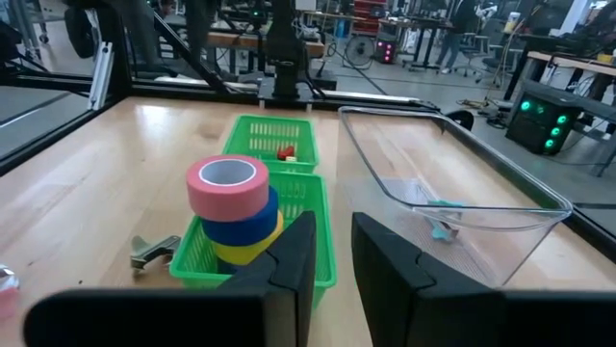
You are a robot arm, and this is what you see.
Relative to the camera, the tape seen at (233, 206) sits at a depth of 0.22 m.
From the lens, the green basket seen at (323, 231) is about 0.26 m away.
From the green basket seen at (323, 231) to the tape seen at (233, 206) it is 0.08 m.
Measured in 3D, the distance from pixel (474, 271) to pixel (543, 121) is 3.31 m.
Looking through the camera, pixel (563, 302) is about 0.03 m away.
